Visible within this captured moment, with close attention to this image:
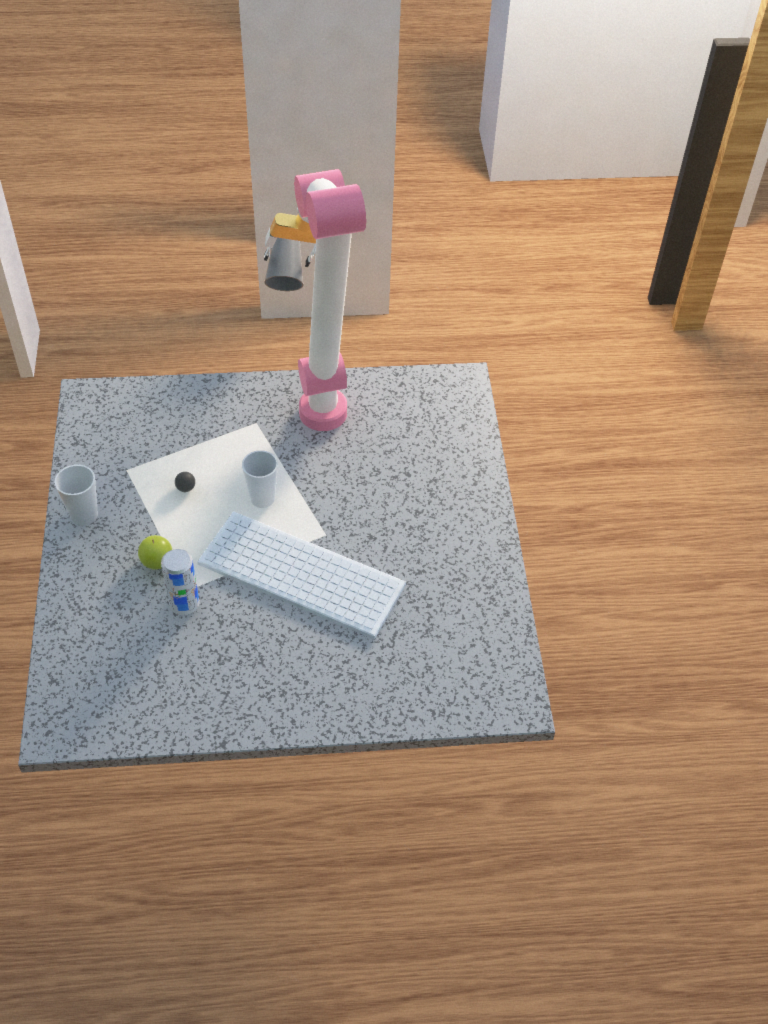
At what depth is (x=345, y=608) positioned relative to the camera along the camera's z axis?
7.163ft

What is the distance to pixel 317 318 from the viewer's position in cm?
219.0

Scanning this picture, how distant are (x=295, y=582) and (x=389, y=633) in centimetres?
19.4

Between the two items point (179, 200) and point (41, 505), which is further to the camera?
point (179, 200)

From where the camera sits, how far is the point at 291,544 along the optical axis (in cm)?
226.4

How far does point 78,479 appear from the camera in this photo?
7.477ft

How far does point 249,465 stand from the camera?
2.30 metres

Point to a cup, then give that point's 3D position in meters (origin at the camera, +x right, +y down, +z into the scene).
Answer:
(285, 266), at (-0.200, -0.499, 2.507)

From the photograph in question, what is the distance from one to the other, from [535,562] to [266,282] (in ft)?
3.77

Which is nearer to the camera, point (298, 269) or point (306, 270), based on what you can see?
point (298, 269)

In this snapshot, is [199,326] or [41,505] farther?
[199,326]

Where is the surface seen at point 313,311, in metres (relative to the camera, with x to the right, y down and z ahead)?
(-0.125, -0.355, 2.188)

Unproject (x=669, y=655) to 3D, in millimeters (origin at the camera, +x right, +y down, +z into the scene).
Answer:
(719, 361, 3106)

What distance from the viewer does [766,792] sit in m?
2.88

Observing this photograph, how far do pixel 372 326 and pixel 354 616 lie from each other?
1.81 metres

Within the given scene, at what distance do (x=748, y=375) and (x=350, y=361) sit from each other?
3.946 feet

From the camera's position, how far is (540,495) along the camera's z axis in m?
3.42

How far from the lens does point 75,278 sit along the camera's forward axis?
12.865ft
